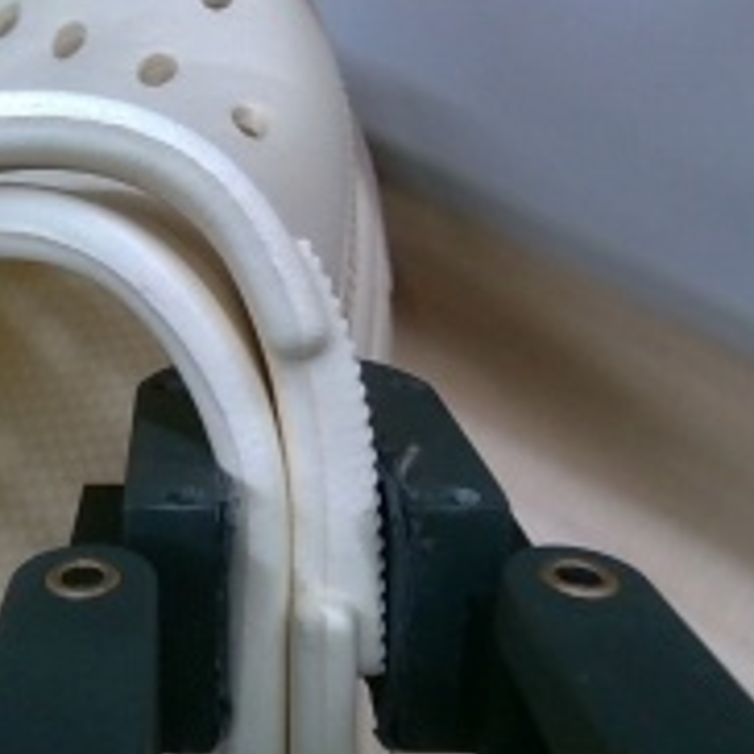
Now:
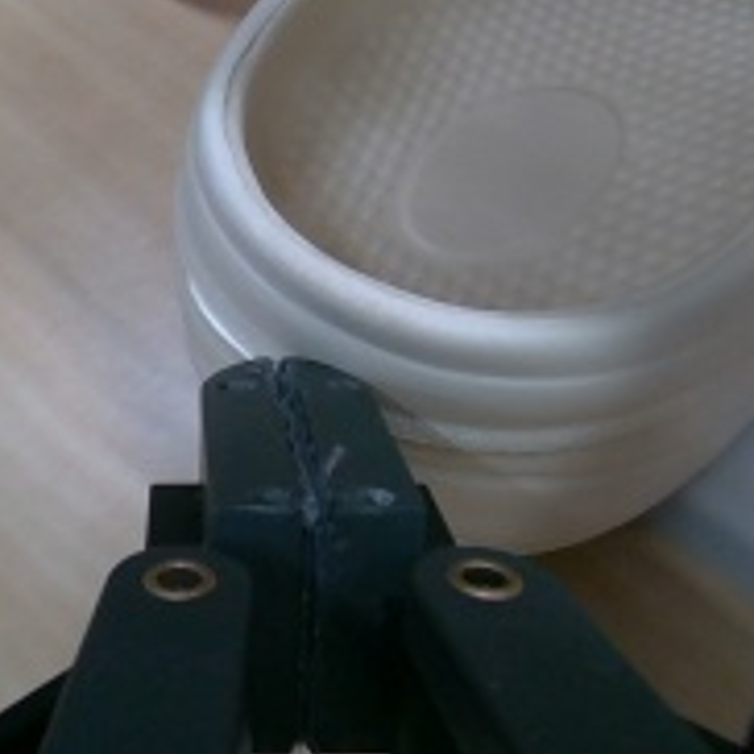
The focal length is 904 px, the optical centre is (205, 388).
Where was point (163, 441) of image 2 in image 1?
hidden
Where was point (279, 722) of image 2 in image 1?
on the gripper
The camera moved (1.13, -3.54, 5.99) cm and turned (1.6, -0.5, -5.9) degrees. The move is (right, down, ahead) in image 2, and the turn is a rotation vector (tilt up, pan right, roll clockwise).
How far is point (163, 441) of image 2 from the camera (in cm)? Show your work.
In image 1: hidden, so can't triangulate
Depth ~ 16.1 cm
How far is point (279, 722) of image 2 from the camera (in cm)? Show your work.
In image 1: it moves with the camera, so can't triangulate
Depth ~ 8.0 cm
